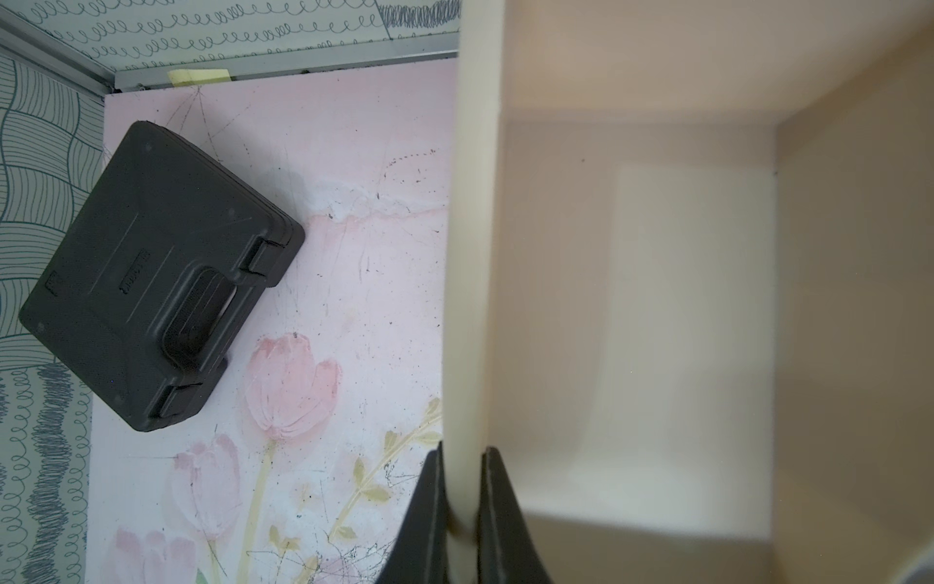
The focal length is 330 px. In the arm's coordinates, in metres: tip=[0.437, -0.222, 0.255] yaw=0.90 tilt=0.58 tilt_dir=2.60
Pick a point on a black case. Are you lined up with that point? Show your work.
Black case: pixel (176, 246)
Where the gripper would land: (461, 470)
Offset right in the picture ≈ -0.283 m
Offset up in the picture ≈ 0.107 m
Picture right, in the arm's axes = (cos(yaw), sin(yaw)) = (cos(0.90), sin(0.90)) = (0.622, 0.783)
Picture up, in the arm's axes = (-sin(yaw), cos(yaw)) = (-0.783, 0.622)
Move = offset right × picture right + offset up × picture up = -0.283 × (0.622, 0.783) + 0.107 × (-0.783, 0.622) = (-0.260, -0.155) m
Target = tip + move = (0.437, -0.222) + (-0.260, -0.155) = (0.177, -0.377) m
Distance to move = √((-0.260)² + (-0.155)²) = 0.303 m
Lined up (within 0.02 m)? 0.303 ≥ 0.02, so no
